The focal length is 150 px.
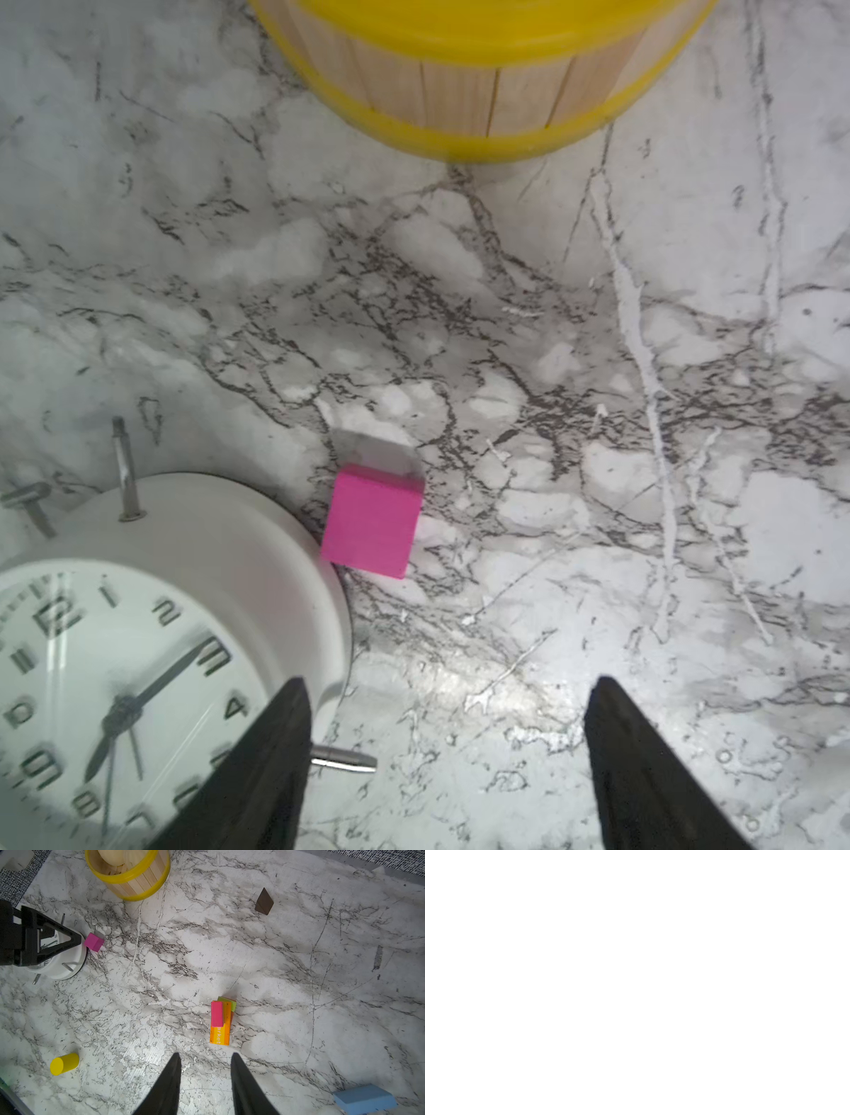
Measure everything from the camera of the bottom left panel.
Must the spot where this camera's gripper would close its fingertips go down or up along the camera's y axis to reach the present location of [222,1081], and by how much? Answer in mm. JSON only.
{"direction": "down", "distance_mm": 119}

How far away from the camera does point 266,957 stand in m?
0.280

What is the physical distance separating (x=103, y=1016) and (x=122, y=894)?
25.4 centimetres

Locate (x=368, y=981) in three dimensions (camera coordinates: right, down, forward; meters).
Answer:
(0.271, 0.007, 0.248)

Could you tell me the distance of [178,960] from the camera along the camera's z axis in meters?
0.307

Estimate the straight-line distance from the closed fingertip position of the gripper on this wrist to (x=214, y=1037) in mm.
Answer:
125

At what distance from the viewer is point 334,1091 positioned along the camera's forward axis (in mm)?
231

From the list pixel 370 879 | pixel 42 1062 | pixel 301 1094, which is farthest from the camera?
pixel 42 1062

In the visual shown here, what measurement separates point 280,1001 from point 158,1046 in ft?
0.791

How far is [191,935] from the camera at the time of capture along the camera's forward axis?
312mm

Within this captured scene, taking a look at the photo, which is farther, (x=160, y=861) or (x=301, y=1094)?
(x=160, y=861)

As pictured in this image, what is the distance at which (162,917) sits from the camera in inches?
12.99

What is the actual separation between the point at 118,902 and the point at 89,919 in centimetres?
8.3

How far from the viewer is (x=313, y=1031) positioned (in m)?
0.248

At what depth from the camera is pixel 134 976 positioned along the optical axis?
12.48 inches

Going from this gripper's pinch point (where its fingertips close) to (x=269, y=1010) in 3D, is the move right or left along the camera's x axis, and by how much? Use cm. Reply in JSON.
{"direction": "right", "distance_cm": 11.3}

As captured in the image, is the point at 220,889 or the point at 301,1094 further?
the point at 220,889

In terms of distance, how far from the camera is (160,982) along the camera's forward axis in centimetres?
30.5

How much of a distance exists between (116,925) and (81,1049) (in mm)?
259

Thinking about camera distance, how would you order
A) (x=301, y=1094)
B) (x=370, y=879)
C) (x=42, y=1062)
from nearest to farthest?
1. (x=301, y=1094)
2. (x=370, y=879)
3. (x=42, y=1062)

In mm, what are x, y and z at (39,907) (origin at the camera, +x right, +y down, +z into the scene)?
(-444, -175, 394)

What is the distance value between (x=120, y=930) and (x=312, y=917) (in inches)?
15.84

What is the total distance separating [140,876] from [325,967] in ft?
1.269

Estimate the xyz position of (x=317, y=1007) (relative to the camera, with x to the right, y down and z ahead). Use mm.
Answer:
(190, 48, 253)

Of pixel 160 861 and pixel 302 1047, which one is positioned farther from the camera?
pixel 160 861

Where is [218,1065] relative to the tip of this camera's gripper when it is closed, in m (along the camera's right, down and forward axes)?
(0.023, 0.095, 0.168)

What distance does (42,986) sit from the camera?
350 millimetres
